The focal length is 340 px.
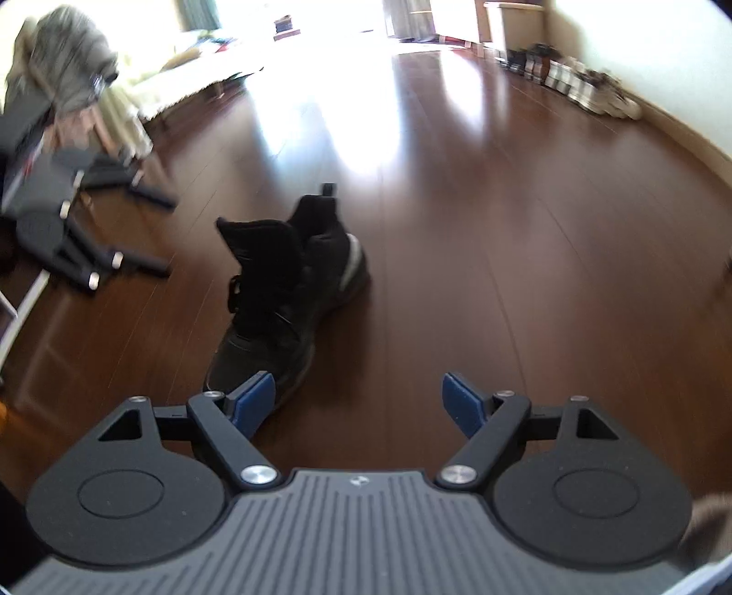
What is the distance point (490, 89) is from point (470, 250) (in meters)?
0.948

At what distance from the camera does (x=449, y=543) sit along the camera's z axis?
40mm

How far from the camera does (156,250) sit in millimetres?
683

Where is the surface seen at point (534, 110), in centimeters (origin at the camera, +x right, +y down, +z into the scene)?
(53.1, -54.7, 80.9)

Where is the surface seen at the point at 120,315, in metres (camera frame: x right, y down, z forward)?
(-0.454, 0.037, 0.551)

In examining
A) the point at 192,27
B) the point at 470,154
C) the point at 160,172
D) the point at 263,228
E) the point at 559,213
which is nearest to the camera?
the point at 263,228

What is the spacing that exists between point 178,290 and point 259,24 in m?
3.754

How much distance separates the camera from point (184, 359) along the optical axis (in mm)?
436

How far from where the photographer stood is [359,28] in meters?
3.274

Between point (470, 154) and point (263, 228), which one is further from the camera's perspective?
point (470, 154)

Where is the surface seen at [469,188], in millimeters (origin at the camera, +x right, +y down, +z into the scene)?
(203, -190, 566)

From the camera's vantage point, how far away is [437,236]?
0.493 m

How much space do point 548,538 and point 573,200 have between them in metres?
0.608

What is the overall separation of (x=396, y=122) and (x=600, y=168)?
55.9 centimetres

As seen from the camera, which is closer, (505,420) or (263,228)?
(505,420)

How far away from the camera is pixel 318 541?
4.2 centimetres

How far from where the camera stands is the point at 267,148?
0.954 meters

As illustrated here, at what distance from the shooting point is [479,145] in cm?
68.5

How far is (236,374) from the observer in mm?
334

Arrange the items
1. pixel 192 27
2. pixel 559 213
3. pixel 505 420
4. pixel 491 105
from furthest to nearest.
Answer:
pixel 192 27 > pixel 491 105 > pixel 559 213 > pixel 505 420

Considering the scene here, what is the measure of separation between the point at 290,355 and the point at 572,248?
0.405 metres

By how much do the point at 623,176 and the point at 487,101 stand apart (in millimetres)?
563

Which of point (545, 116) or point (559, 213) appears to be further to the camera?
point (545, 116)
